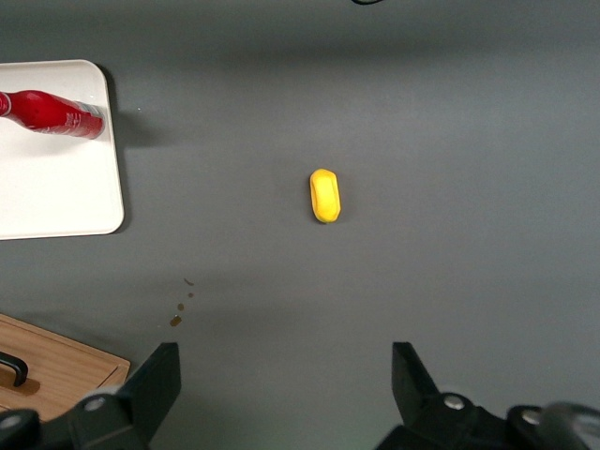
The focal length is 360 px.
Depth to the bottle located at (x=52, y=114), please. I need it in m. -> approximately 0.453 m
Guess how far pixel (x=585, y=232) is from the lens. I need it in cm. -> approximately 60.5 cm
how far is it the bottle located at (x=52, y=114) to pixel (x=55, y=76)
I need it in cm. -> approximately 14.8 cm
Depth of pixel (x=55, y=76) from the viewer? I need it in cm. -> approximately 55.2 cm
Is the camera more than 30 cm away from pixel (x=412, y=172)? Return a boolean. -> true
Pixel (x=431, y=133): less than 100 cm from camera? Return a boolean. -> true
